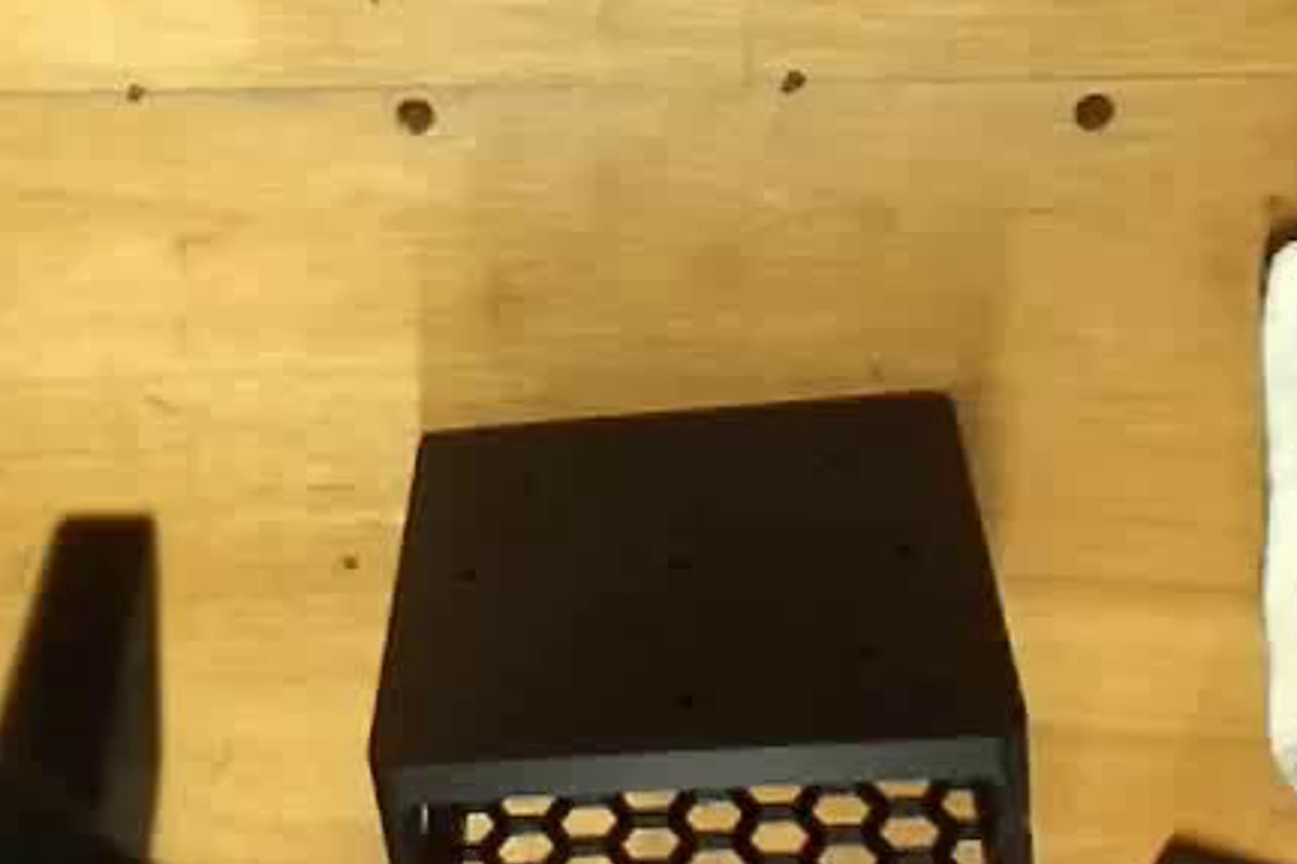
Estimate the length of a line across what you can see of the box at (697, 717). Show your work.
Actual size ~ 13.4 cm
Edges: (373, 731), (1022, 704)
Apparent size = sqrt((1022 - 373)**2 + (731 - 704)**2) = 650 px
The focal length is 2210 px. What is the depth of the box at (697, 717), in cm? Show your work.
Depth = focal length * actual size / apparent size = 2210 * 13.4 / 650 = 45.6 cm
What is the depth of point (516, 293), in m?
0.559
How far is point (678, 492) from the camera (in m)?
0.538
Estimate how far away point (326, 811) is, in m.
0.651
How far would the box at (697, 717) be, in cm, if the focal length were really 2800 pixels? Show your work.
Depth = focal length * actual size / apparent size = 2800 * 13.4 / 650 = 57.7 cm
